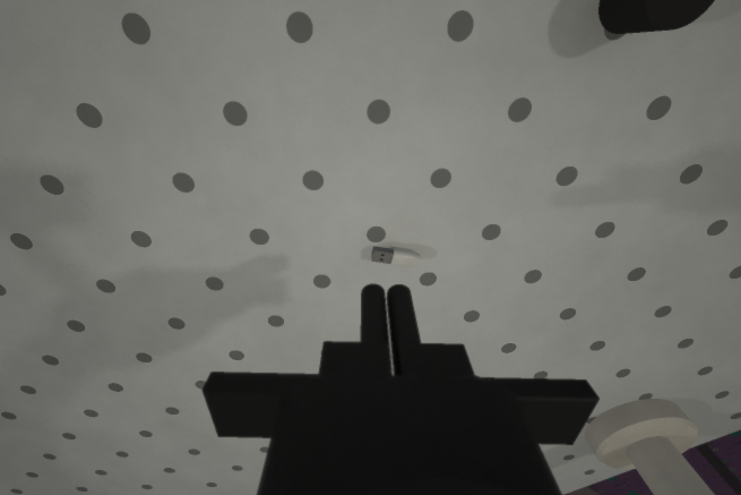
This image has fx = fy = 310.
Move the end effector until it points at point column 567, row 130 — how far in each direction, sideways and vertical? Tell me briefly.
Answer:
Approximately 9.9cm to the right and 5.1cm up.
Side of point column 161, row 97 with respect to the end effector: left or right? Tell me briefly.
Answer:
Left, I think.
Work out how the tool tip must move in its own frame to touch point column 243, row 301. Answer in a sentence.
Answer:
The fingertips need to go 9.3cm to the left, 6.6cm down and 7.0cm forward.
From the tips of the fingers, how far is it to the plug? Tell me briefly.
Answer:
About 6.7cm straight-line.
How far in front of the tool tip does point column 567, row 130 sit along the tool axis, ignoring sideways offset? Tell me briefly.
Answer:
Approximately 7.3cm.
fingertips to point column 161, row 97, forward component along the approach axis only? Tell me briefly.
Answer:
That'd be 6.4cm.
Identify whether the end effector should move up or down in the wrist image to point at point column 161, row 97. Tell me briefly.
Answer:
Up in the wrist-cam view.
